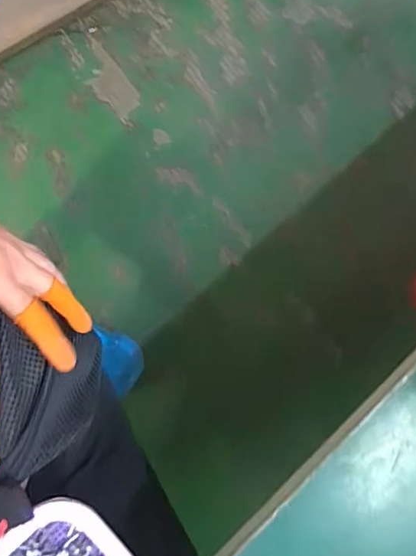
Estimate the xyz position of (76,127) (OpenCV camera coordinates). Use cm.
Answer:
(-35.3, -40.9, 109.1)

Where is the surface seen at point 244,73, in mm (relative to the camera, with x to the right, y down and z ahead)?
(97, -579, 1168)

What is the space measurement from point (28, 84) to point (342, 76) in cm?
86.4

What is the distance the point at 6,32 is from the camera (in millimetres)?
855

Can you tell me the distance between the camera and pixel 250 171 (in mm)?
1123

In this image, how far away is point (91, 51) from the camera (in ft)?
3.671

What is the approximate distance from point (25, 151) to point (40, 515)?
94.7cm

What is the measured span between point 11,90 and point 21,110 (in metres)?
0.066

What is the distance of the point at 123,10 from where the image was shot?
3.737ft

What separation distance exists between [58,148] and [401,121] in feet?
3.163

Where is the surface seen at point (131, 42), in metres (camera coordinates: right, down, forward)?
(-0.219, -0.672, 1.136)

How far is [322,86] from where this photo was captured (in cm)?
117.9

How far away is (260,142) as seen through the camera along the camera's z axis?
1.139 metres

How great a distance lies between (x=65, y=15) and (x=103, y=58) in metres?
0.230

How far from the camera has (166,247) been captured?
1059 millimetres

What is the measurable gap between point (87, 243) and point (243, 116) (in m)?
0.529

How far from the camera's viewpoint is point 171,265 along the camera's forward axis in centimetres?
105.3

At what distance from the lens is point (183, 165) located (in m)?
1.097
